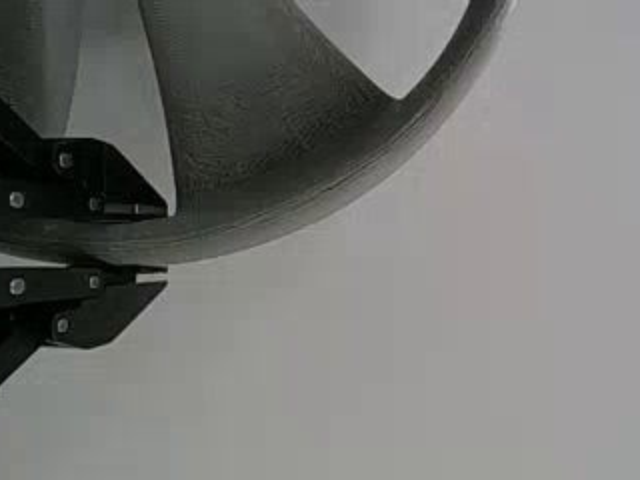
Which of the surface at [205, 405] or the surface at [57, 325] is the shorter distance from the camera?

The surface at [57, 325] is the nearer one.

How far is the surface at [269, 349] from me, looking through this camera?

The depth is 0.244 metres.

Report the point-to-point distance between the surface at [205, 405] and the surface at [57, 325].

About 0.157 metres.

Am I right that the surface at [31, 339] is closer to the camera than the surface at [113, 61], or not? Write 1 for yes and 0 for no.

1

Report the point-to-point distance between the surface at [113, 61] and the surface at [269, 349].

Around 0.178 metres, point to point.

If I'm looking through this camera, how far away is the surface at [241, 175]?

About 0.144 metres.

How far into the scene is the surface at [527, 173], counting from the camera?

It's about 0.248 metres away.

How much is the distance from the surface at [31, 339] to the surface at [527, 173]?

Close to 0.246 metres.

